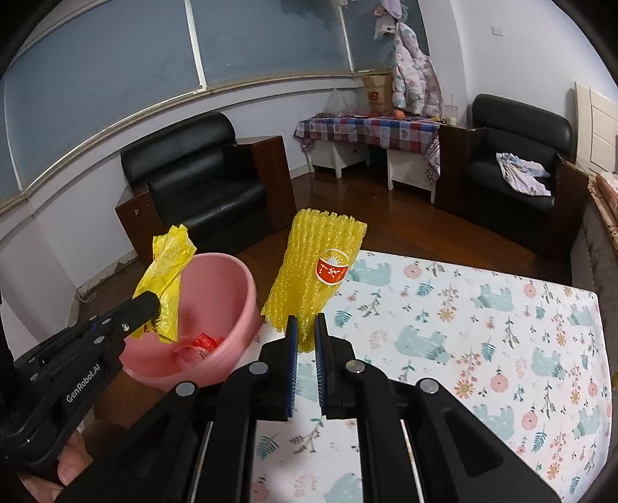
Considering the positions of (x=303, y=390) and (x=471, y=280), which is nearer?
(x=303, y=390)

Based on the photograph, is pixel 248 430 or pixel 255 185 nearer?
pixel 248 430

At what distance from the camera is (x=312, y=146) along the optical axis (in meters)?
2.01

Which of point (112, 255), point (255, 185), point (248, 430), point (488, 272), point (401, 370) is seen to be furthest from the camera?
point (112, 255)

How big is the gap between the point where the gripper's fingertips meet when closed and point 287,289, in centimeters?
2.4

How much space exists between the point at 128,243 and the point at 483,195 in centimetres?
239.3

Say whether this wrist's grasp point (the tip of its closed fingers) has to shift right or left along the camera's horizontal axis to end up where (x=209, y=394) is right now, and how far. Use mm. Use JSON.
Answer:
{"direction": "left", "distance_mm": 34}

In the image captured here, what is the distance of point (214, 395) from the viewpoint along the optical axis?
0.07 meters

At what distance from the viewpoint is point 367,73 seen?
1827 millimetres

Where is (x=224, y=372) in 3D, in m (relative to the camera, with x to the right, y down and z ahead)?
(-0.088, 0.118, 0.224)

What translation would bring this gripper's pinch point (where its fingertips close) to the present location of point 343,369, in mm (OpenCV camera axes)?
(11, 1, -54)

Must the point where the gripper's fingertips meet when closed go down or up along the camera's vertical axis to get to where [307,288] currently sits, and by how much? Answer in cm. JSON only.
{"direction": "up", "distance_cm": 2.3}

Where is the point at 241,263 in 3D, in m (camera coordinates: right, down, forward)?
(-0.090, 0.002, 0.315)

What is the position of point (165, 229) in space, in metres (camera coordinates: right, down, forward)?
(-0.652, -0.150, 0.954)

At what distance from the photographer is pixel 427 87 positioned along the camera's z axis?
126.1 centimetres

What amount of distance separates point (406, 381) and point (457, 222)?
1.32m

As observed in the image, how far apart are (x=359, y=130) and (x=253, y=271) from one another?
1.22 meters

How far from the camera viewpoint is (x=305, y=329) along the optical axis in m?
0.11

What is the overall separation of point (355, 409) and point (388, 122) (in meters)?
1.63

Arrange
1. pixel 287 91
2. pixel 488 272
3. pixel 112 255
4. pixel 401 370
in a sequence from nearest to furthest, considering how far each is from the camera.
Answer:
pixel 401 370
pixel 488 272
pixel 112 255
pixel 287 91

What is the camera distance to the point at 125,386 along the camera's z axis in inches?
27.40

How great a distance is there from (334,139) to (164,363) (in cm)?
187.8

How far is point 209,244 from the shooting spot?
113.2cm

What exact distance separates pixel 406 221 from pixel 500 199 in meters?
0.59

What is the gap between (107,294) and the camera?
1.23 metres

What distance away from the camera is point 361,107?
6.313 feet

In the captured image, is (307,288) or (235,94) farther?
(235,94)
